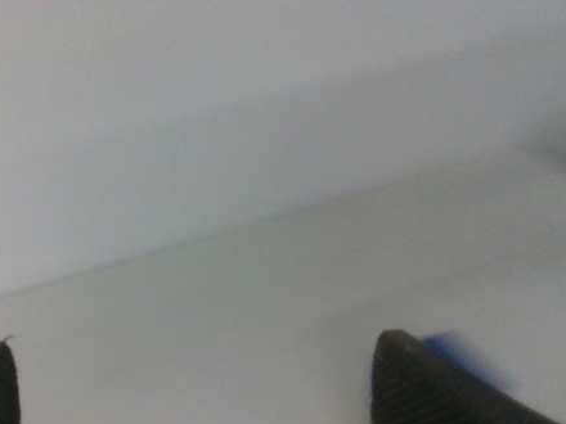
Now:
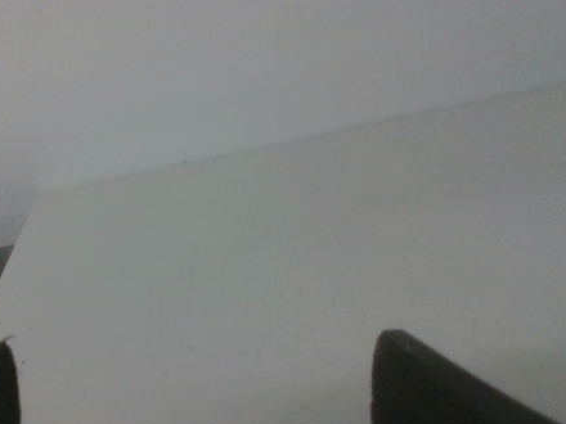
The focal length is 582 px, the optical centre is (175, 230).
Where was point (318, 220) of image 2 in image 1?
[69, 405]
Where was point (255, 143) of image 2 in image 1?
[4, 288]
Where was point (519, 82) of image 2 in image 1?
[223, 219]
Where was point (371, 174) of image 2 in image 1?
[111, 336]
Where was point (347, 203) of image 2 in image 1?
[93, 379]
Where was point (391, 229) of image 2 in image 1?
[130, 414]
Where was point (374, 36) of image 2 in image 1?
[107, 197]
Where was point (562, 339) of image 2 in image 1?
out of view
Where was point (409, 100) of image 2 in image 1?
[140, 240]
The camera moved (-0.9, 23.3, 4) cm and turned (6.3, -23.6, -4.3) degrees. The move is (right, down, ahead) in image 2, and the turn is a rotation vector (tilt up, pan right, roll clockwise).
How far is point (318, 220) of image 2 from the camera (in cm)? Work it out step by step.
Same point in image 1: (69, 405)
Lens distortion: small
Corrected for the turn = (69, 405) rotated by (-6.3, 23.6, 4.3) degrees = (297, 480)
Shift in y = 480 - 220 = 260 px
Pixels from centre = 480 - 230 = 250 px
Depth = (focal length × move down - pixels from centre × move ahead) / shift = (582 × 23.3 - 250 × 4) / 260 = (13560.6 - 1000) / 260 = 12560.6 / 260 = 48.3 cm
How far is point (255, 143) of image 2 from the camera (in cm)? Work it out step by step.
Same point in image 1: (4, 288)
Lens distortion: small
Corrected for the turn = (4, 288) rotated by (-6.3, 23.6, 4.3) degrees = (242, 347)
Shift in y = 347 - 143 = 204 px
Pixels from centre = 347 - 230 = 117 px
Depth = (focal length × move down - pixels from centre × move ahead) / shift = (582 × 23.3 - 117 × 4) / 204 = (13560.6 - 468) / 204 = 13092.6 / 204 = 64.2 cm
